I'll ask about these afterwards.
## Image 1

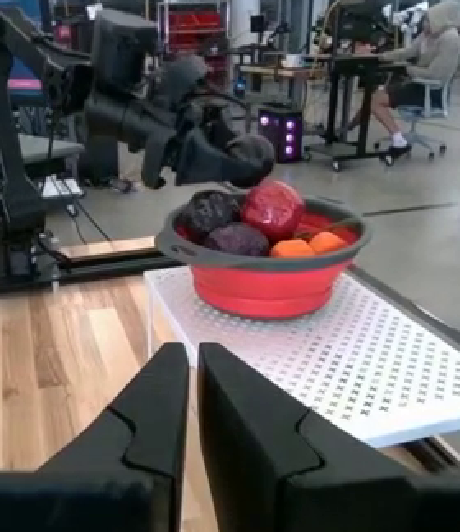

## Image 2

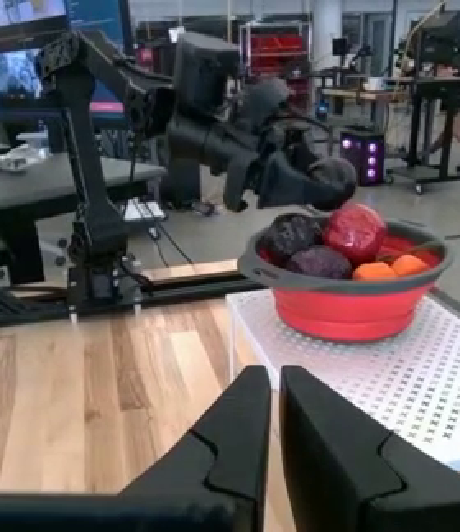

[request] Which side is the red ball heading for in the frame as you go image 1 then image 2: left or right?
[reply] right
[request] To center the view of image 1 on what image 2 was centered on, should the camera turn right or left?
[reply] left
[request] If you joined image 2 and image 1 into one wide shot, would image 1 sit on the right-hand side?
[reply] yes
